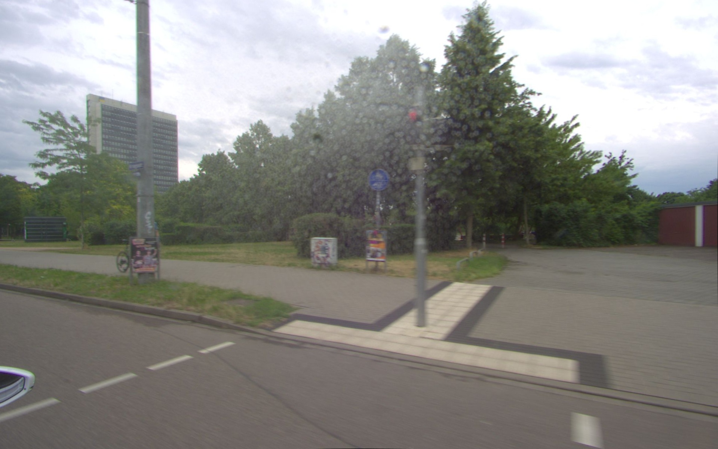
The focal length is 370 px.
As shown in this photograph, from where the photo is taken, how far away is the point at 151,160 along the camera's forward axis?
9.76m

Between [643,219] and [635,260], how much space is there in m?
10.2

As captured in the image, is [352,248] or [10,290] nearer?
[10,290]

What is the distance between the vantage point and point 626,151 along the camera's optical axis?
129 ft

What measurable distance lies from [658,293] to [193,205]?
219 ft

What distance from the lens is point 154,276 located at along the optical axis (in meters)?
9.79

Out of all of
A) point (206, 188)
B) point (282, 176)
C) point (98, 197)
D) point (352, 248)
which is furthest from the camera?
point (206, 188)

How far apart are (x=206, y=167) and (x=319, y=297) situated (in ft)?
207

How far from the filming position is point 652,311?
234 inches

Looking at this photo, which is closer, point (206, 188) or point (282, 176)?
point (282, 176)

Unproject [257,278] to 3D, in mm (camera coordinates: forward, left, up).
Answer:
(10210, 2822, -1246)

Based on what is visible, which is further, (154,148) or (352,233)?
(352,233)

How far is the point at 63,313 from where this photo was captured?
6.82 meters

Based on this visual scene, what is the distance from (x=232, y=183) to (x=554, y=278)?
4653 centimetres

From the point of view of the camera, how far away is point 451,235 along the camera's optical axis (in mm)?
20240

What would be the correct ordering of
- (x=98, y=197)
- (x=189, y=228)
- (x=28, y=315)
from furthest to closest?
(x=189, y=228) > (x=98, y=197) > (x=28, y=315)

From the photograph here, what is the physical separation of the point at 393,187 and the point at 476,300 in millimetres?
15366

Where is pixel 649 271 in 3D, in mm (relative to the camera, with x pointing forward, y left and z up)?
(11617, -9156, -1203)

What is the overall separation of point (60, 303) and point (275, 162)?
32.5m

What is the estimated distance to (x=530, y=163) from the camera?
21.8 metres

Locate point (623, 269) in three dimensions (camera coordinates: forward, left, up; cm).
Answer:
(1215, -876, -122)

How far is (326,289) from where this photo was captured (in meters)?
8.39

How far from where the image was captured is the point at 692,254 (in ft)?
52.9
